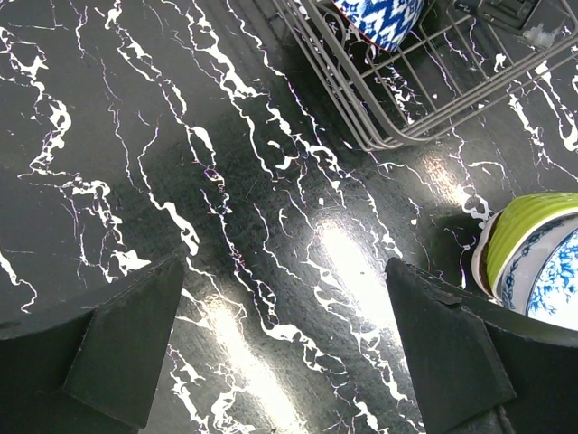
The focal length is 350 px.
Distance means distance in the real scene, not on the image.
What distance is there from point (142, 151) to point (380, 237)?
230mm

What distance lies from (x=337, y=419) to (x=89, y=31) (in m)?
0.414

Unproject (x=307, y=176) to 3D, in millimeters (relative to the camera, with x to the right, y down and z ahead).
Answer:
(16, -40, 325)

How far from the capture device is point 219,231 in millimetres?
314

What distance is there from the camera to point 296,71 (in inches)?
13.06

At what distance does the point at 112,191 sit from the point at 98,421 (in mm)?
260

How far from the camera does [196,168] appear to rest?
0.316 meters

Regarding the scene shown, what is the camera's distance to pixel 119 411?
0.304 ft

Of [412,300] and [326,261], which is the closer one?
[412,300]

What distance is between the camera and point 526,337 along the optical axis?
0.221 ft

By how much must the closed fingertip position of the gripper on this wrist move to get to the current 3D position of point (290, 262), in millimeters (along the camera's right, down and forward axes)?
(2, 19, 169)

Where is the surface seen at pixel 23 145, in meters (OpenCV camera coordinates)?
(-0.232, -0.065, 0.303)

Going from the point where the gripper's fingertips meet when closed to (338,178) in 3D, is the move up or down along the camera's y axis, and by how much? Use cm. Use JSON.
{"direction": "up", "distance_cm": 5.8}

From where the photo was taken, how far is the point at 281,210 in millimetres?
320

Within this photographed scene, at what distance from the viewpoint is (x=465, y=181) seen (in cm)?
34.0

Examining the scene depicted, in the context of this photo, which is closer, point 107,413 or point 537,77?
point 107,413

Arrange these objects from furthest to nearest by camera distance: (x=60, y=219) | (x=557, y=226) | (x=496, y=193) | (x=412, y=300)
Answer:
1. (x=496, y=193)
2. (x=60, y=219)
3. (x=557, y=226)
4. (x=412, y=300)

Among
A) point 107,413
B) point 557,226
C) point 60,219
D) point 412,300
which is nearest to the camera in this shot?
point 107,413

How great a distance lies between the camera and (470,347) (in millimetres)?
85

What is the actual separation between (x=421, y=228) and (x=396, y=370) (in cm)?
13.3

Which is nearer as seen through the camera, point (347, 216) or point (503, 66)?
point (347, 216)

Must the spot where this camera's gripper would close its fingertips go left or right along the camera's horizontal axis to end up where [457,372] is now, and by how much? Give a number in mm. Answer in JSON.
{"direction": "right", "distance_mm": 45}

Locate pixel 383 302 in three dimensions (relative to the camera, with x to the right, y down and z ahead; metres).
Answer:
(0.086, 0.075, 0.323)

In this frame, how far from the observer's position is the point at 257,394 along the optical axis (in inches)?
12.07

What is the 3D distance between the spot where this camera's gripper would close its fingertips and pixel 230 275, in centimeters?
17.3

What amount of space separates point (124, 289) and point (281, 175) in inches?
9.25

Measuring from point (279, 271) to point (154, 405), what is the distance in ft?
0.509
